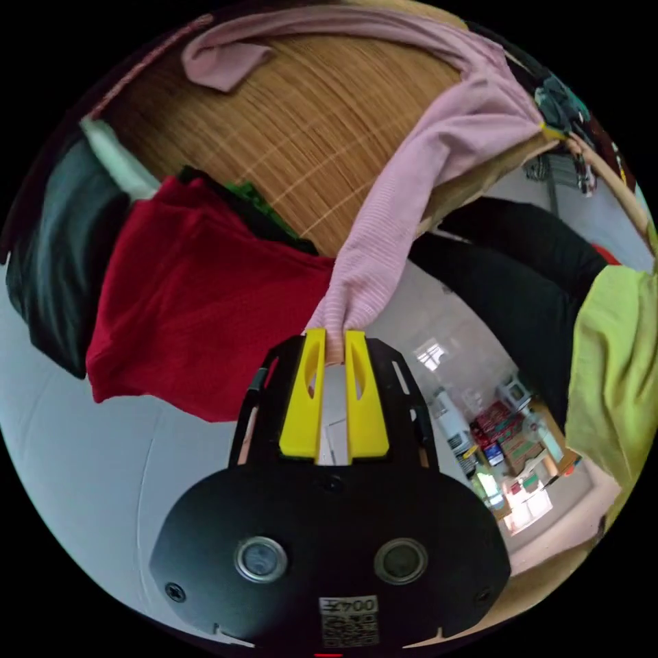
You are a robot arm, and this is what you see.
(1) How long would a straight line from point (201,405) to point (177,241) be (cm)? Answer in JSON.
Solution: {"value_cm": 28.6}
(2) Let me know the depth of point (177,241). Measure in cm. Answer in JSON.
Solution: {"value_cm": 16.2}
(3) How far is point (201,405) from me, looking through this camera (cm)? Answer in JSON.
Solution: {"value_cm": 30.0}
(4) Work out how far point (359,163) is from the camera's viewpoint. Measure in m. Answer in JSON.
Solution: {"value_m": 0.285}
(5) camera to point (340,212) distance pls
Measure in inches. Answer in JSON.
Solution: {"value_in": 13.4}
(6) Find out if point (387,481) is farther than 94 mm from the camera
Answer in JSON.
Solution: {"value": false}
